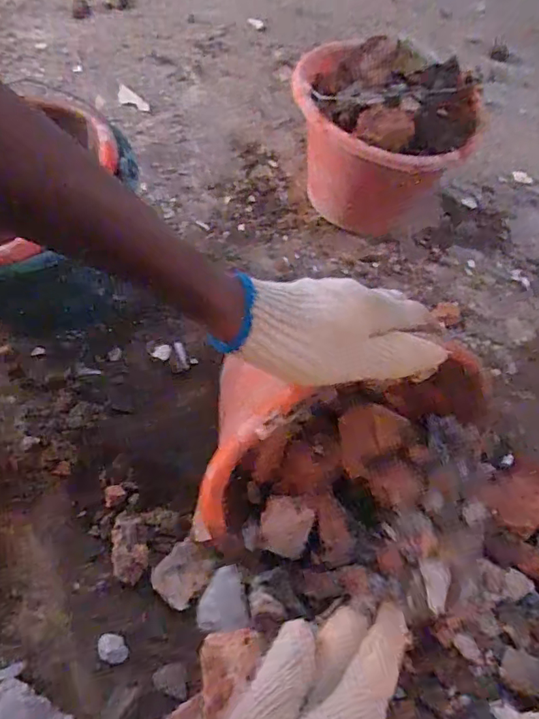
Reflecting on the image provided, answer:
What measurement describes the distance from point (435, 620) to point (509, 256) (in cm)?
48.4

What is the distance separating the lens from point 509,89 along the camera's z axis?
0.879m

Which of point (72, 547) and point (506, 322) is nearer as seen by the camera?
point (72, 547)

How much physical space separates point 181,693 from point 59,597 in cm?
14.2

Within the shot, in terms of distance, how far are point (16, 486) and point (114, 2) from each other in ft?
3.058

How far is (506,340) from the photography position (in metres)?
0.635

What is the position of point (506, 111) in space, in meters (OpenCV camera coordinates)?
(0.380, -0.399, 0.837)

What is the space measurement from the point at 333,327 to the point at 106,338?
0.368 metres

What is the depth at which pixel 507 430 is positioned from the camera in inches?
22.49

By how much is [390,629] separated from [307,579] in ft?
0.376

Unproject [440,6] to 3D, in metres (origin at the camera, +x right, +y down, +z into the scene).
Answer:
(0.352, -0.724, 1.070)

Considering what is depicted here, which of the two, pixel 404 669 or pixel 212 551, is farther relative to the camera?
pixel 212 551

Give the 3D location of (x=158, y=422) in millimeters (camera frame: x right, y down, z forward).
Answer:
(-123, 70, 576)

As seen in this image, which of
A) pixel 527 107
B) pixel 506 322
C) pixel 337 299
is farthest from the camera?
pixel 527 107

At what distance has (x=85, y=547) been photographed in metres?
0.511

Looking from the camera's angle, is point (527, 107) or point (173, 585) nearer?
point (173, 585)

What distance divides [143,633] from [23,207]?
480 mm

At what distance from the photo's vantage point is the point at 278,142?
0.825 meters

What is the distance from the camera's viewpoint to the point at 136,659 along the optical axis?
1.492 ft

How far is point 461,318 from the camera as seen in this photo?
65.0 cm

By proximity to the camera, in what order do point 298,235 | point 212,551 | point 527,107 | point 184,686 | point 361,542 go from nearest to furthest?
point 361,542
point 184,686
point 212,551
point 298,235
point 527,107

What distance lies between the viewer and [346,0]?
3.695 feet

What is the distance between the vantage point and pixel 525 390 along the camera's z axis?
60.1 cm
